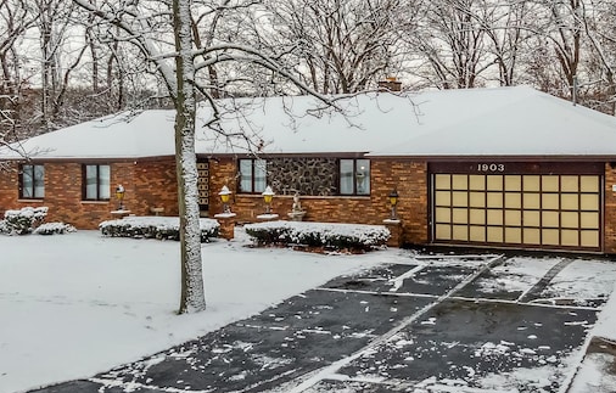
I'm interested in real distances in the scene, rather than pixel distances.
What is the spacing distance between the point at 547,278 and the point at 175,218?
1134cm

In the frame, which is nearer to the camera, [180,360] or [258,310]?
[180,360]

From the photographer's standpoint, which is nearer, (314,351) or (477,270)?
(314,351)

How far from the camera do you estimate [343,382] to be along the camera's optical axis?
7.91m

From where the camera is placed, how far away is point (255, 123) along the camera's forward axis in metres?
23.3

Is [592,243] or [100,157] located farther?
[100,157]

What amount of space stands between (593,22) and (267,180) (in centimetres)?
2105

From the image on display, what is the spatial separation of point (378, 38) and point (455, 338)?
26.9 metres

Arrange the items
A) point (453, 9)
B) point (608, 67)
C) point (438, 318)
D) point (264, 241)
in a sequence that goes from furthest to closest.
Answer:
point (453, 9) > point (608, 67) > point (264, 241) > point (438, 318)

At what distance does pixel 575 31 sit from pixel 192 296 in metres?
28.9

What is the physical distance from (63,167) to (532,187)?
15.5 meters

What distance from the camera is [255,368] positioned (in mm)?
8575

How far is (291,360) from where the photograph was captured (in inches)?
349

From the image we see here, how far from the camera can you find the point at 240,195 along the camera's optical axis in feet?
74.9

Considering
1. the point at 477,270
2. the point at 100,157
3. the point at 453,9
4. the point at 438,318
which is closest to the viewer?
the point at 438,318

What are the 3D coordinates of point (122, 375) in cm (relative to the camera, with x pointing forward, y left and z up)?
(840, 231, -223)

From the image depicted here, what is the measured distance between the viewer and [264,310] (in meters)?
11.7

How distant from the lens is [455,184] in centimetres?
1840

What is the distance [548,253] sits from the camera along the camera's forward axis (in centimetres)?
1727

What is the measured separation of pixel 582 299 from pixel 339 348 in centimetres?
520

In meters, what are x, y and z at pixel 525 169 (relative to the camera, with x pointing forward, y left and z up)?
(17.52, -5.73, 0.71)

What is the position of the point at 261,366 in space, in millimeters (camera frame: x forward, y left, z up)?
(8612, 599, -2184)

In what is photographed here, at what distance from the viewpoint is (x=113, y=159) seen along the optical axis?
21.9 metres
